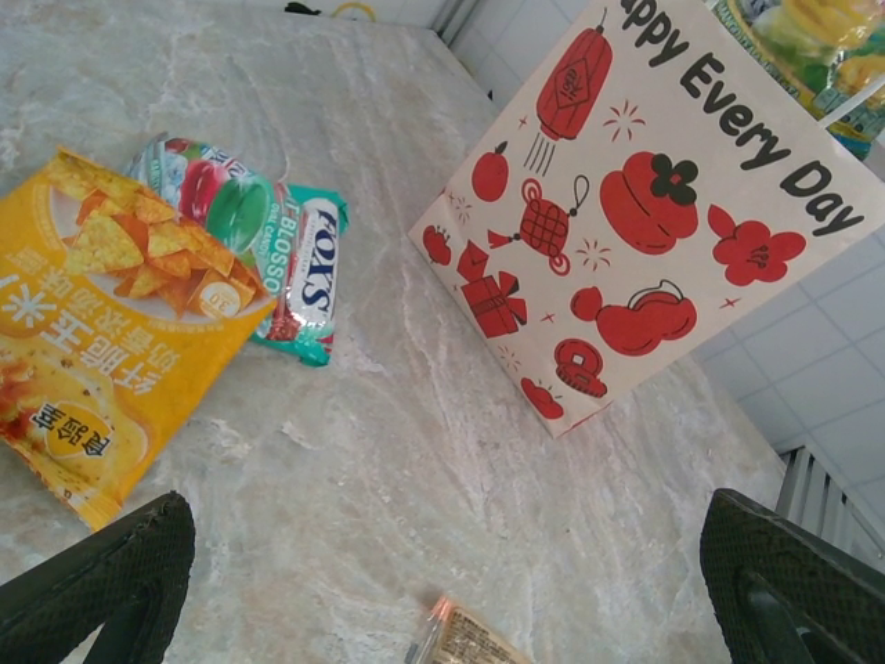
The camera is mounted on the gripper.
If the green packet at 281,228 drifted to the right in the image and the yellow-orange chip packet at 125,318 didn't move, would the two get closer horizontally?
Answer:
no
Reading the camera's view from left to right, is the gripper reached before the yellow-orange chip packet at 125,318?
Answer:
no
